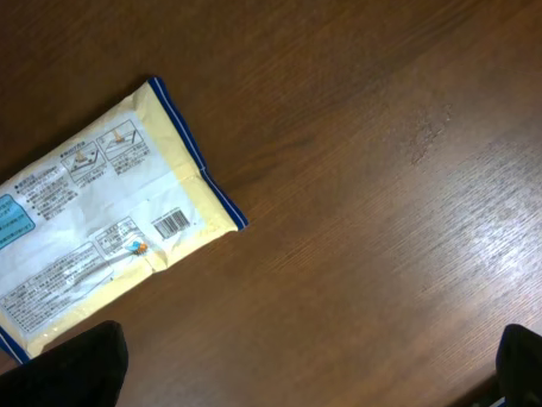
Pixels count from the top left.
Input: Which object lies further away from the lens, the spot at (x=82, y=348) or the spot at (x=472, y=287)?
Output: the spot at (x=472, y=287)
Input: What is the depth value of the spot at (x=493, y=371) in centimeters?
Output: 37.6 centimetres
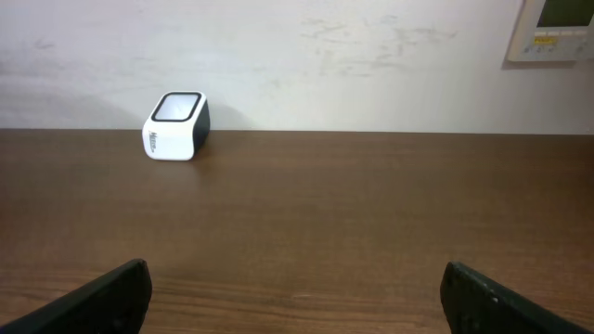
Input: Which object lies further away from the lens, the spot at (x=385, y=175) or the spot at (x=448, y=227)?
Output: the spot at (x=385, y=175)
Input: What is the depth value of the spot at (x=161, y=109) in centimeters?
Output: 54.0 centimetres
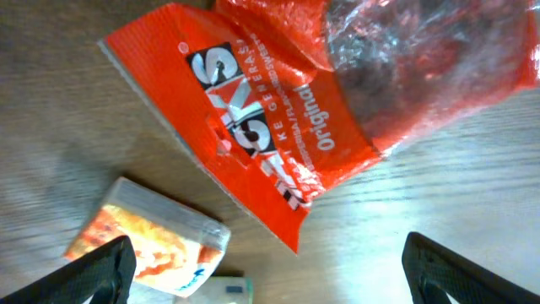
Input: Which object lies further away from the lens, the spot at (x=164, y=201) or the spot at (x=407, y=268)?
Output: the spot at (x=164, y=201)
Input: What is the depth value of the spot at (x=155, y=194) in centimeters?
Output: 15.8 centimetres
